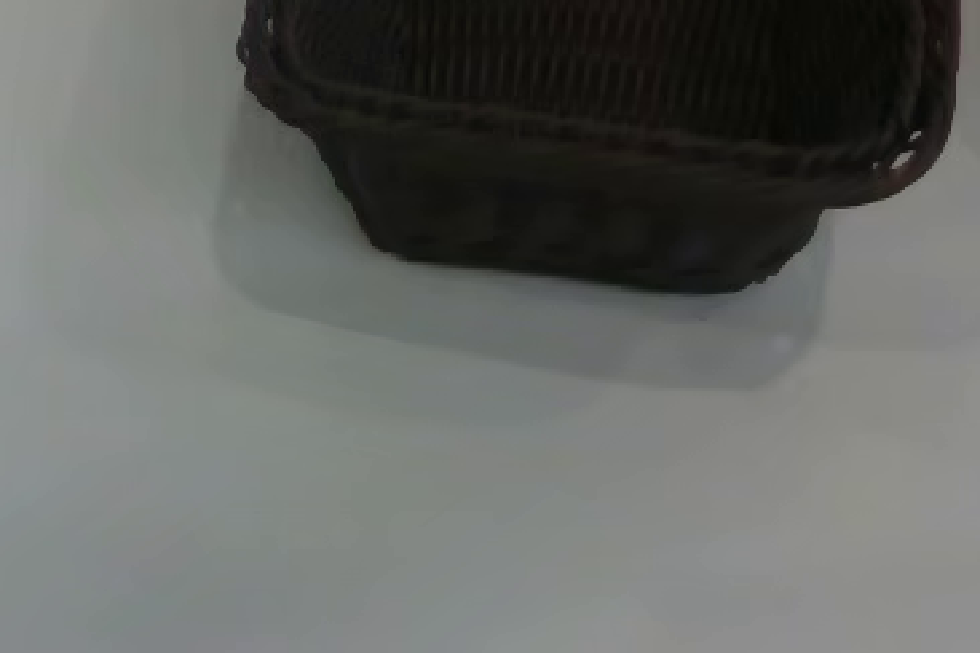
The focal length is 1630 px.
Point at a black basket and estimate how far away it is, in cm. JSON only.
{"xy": [585, 38], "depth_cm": 58.4}
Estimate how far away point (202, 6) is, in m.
0.611
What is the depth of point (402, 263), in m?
0.556
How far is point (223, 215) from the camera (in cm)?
56.7
